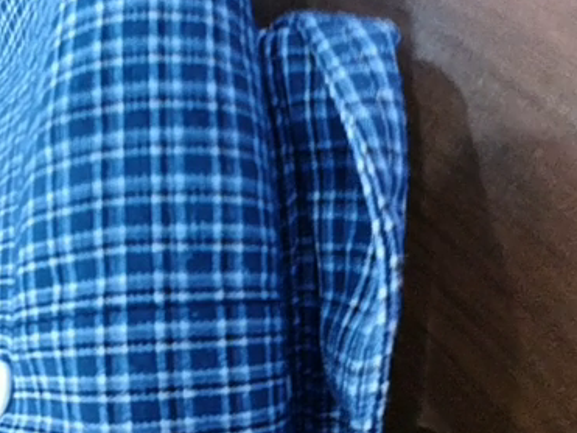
Could you estimate how far point [437, 49] is from the camera? 107 millimetres
Judge whether point [293, 61] lies more than 200 millimetres away from the camera. no
What is the distance between the camera and point [509, 133]? 98 millimetres
camera to point [167, 425] distance pls 67 millimetres
Tell me the distance from the viewpoint to point [216, 421]. 70 millimetres
Report the depth value at point [305, 396]. 92 millimetres
Point [437, 49] from point [509, 133], distance? 24 millimetres
